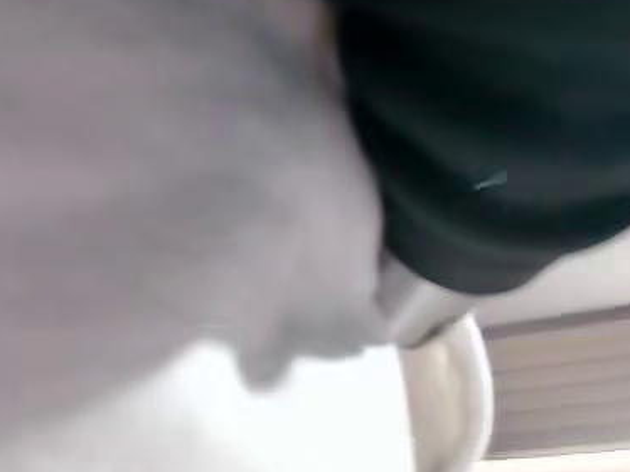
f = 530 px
Measured point to point, the surface at <213, 326> and the surface at <364, 267> are 1.2 in apart.
The surface at <465, 107> and the surface at <438, 61> are 0.3 in apart.
The surface at <213, 326> sits 2.7 in from the camera.
The depth of the surface at <170, 191> is 3.0 in.
As the crow flies, the surface at <427, 139> to the surface at <91, 353> is 2.6 in.
The photo places the surface at <438, 61> at a depth of 2.9 in.
The estimated depth of the surface at <427, 139> from the camera is 2.9 in.
